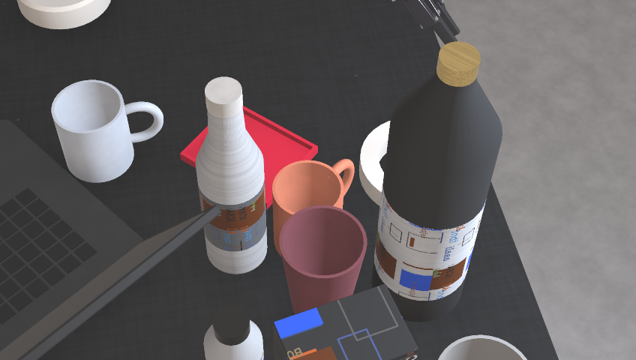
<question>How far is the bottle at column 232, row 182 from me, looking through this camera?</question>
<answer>The z-distance from the camera to the bottle at column 232, row 182 is 835 mm.</answer>
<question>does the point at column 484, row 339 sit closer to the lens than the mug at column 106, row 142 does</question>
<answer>yes</answer>
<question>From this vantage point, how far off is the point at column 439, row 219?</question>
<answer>The picture puts the point at column 439, row 219 at a depth of 785 mm.</answer>
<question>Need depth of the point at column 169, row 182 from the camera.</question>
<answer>Relative to the camera, the point at column 169, row 182 sits at a depth of 1015 mm.</answer>
